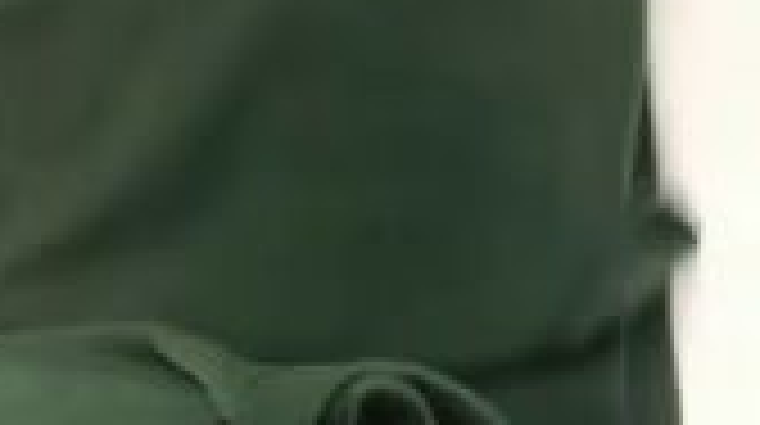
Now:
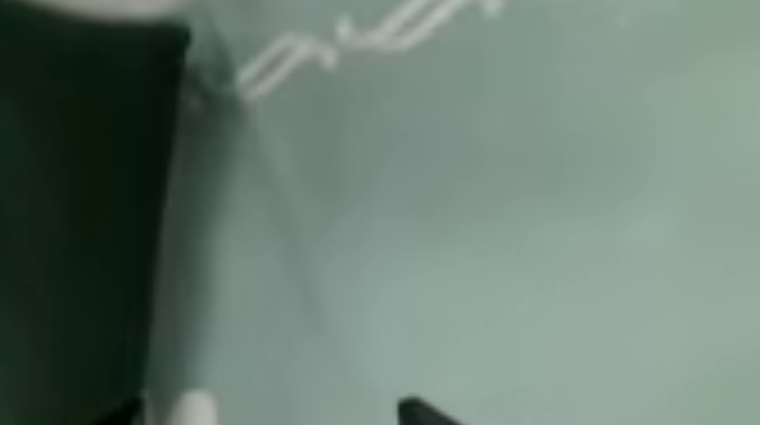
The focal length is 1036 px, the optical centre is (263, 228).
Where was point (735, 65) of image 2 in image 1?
out of view
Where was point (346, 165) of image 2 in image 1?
out of view
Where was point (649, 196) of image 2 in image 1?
out of view
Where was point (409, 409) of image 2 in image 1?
on the gripper
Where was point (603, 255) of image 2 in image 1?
out of view
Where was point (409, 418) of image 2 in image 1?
on the gripper
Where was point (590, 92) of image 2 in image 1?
out of view
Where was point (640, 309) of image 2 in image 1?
out of view
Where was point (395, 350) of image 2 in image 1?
out of view
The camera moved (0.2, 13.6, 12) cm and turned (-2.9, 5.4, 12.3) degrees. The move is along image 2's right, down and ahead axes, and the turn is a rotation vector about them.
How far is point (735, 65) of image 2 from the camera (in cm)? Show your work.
In image 1: out of view, so can't triangulate
Estimated depth ≈ 16.8 cm
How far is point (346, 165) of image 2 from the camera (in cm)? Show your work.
In image 1: out of view, so can't triangulate
Estimated depth ≈ 21.1 cm
